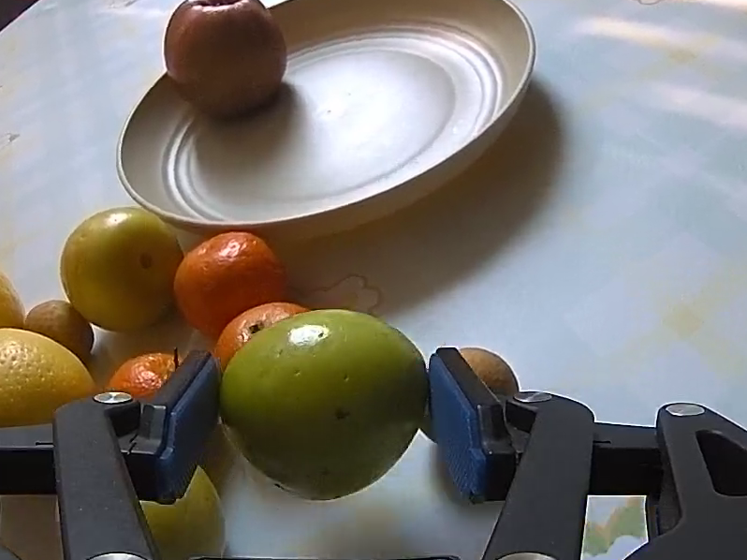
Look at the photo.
**If the yellow-green fruit at pixel (x=119, y=267) and the green apple at pixel (x=322, y=401) got mixed up and traded places, where would the yellow-green fruit at pixel (x=119, y=267) sit relative to the green apple at pixel (x=322, y=401) afterward, left or right?
Options: left | right**
right

**Would the yellow-green fruit at pixel (x=119, y=267) have to move rightward in the picture to reach its centre?
Options: yes | no**
yes

